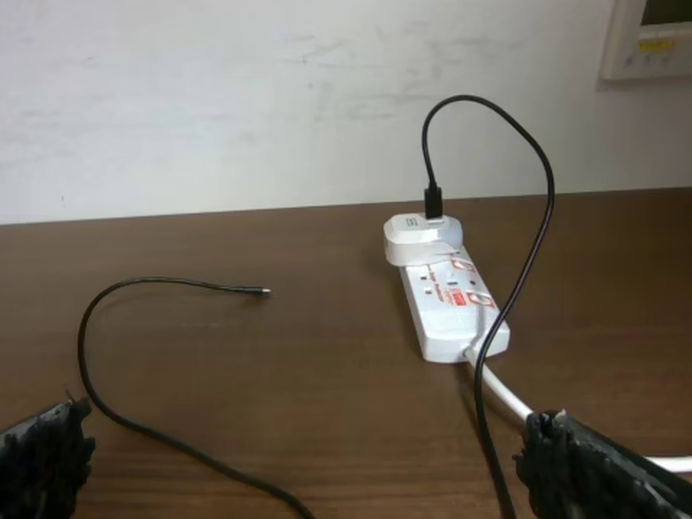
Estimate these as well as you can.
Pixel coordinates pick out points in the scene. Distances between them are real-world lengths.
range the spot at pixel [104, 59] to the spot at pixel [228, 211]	230 millimetres
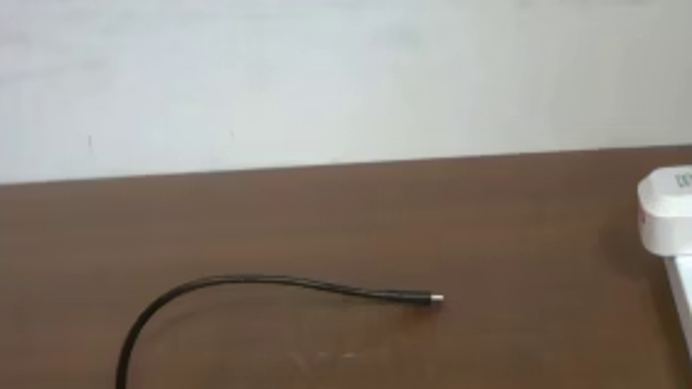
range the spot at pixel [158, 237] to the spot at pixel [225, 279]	89 millimetres
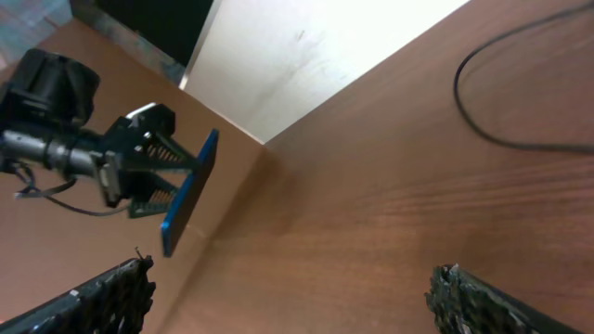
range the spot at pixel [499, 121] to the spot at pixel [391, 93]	257 millimetres
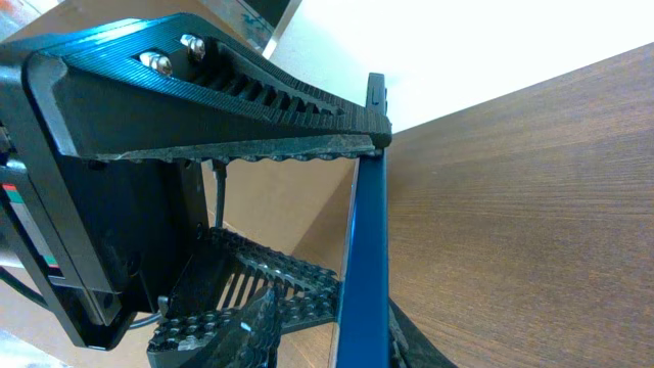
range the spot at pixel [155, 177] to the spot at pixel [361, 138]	80 millimetres
